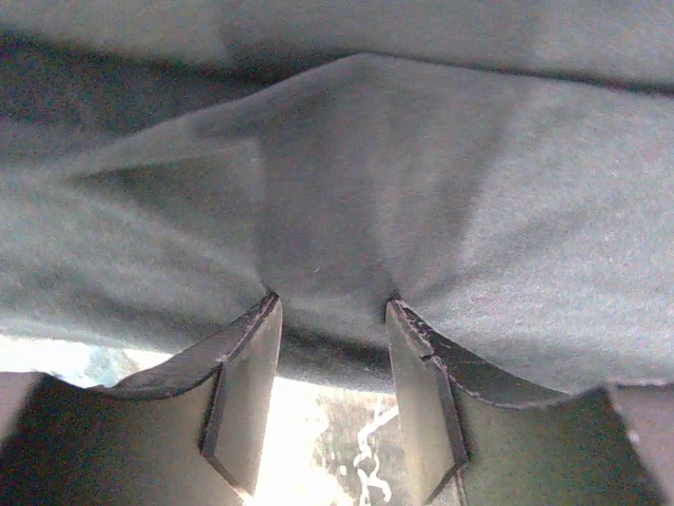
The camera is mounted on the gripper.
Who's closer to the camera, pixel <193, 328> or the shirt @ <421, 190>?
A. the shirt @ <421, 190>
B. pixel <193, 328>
A
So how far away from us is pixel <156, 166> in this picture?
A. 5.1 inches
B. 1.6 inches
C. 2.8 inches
A
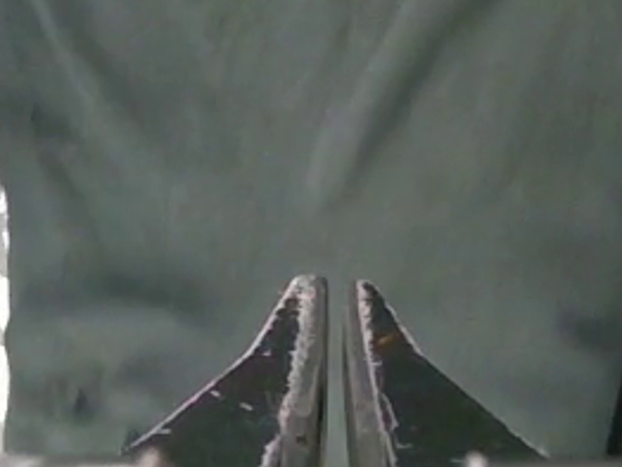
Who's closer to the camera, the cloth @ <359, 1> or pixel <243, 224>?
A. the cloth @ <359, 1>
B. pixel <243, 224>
A
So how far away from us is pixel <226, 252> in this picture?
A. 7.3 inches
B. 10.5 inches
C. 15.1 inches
B
